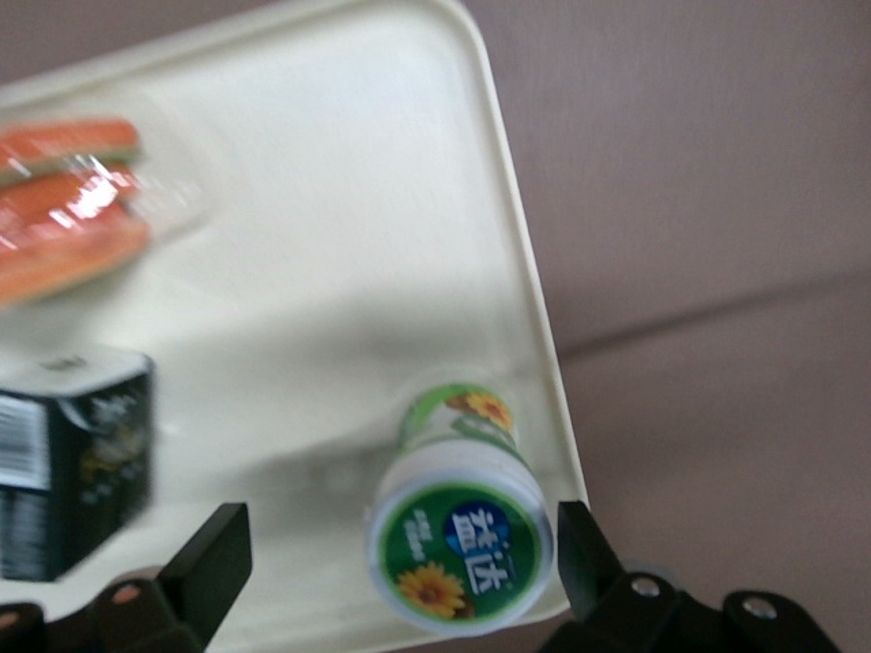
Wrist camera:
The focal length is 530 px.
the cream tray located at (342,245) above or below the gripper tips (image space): Above.
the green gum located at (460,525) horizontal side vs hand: Right.
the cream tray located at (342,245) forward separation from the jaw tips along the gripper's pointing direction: 6.9 centimeters.
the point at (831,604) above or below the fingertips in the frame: Below.
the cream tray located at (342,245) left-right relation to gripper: Left.
